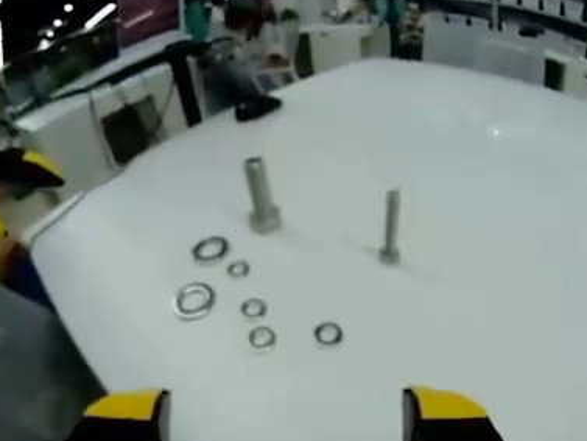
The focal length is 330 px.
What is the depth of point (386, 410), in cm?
16.2
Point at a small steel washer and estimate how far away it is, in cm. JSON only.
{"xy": [187, 309], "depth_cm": 24.8}
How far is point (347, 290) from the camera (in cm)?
23.7
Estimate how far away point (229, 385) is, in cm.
19.3
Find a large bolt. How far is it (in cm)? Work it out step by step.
Location: (267, 220)
Edge pixels: (259, 158), (266, 233)
Size in the image = √((266 − 259)² + (233 − 158)²) = 75 px
True size ≈ 6.9 cm
Distance from the camera = focal length × true size / size in the image = 330 × 6.9 / 75 = 30.4 cm
